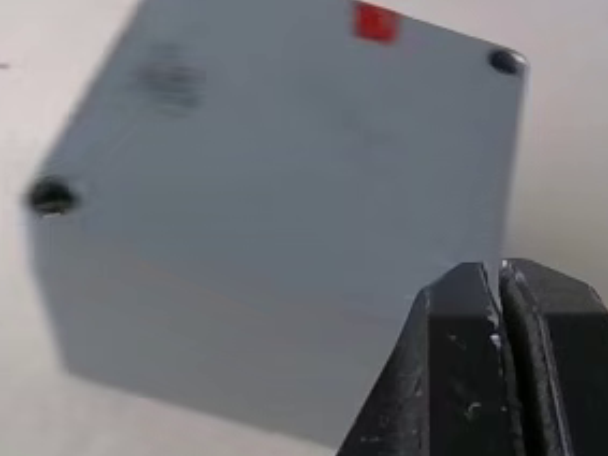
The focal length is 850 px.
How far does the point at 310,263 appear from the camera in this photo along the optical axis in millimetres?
140

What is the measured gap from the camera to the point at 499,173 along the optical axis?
15.5cm

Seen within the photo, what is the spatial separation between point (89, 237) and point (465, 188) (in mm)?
65

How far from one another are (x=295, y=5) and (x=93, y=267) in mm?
69

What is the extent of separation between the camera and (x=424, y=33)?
17.5cm

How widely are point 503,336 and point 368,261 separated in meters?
0.068

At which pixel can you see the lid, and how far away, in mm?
(286,108), 160 mm

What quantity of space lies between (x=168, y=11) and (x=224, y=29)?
11 mm

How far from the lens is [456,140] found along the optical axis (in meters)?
0.159

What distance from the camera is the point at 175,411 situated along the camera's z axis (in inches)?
7.18

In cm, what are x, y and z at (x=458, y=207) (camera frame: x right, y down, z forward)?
(2.8, -0.4, 15.0)

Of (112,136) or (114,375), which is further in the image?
(114,375)

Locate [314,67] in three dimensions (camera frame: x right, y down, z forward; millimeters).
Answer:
(2, -31, 166)

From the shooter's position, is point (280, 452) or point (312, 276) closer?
point (312, 276)

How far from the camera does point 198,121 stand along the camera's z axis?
0.155 metres

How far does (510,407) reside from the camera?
0.067 meters

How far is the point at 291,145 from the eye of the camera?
0.509 ft

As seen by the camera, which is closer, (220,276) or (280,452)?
(220,276)
